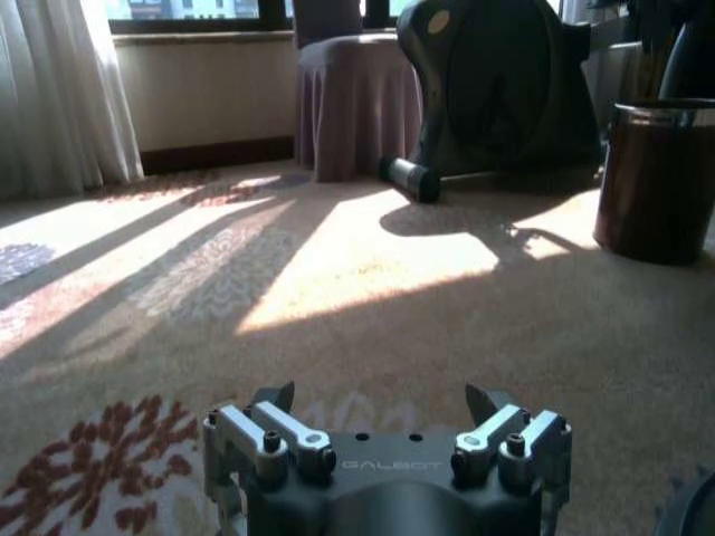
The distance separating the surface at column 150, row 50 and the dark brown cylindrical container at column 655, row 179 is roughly 1.98 m.
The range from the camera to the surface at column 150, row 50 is 1.70 m.
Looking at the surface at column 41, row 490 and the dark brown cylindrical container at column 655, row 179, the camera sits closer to the surface at column 41, row 490.
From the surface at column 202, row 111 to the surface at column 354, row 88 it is 0.84 m.
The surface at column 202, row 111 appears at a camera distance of 1.83 m.
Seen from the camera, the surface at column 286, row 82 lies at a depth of 1.93 m.
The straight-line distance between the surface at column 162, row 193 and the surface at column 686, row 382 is 1.66 m.
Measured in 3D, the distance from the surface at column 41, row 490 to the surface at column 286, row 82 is 1.79 m.
